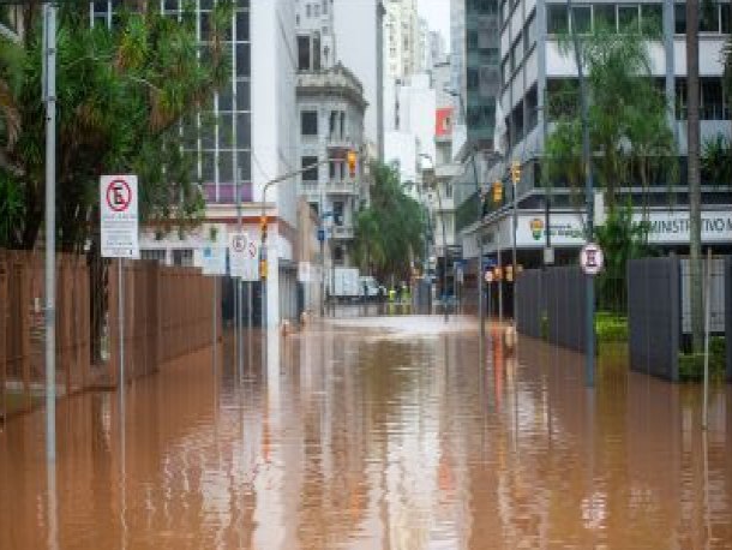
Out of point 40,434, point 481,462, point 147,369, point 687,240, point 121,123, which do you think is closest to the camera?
point 481,462

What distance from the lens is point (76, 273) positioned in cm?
2358

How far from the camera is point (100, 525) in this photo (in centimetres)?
1078

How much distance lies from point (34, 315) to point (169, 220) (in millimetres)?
16167

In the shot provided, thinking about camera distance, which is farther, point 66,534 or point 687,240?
point 687,240

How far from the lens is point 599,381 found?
85.3ft

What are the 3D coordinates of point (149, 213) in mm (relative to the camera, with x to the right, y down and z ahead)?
(-5270, -1504, 32115)

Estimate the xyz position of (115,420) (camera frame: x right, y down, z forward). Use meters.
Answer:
(-3.67, 2.14, 19.33)

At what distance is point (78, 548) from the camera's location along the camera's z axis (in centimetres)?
985

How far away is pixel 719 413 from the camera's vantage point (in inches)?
757

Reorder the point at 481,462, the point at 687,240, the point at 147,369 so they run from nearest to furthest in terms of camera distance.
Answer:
the point at 481,462, the point at 147,369, the point at 687,240

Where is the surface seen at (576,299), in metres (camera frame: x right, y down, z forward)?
(5.81, 0.68, 36.42)

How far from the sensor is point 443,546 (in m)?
9.79

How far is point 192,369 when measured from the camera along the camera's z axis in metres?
31.6

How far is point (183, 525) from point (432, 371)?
61.9ft

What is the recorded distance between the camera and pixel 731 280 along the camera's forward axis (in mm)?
24784

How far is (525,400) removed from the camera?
22158mm

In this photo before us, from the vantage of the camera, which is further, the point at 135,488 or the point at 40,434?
the point at 40,434

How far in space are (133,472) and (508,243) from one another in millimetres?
54135

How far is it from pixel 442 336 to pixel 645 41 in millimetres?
13007

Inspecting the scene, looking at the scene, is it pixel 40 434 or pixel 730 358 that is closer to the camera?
pixel 40 434

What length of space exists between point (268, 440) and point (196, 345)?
23.7 meters

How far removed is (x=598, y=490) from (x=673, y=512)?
1.30 m
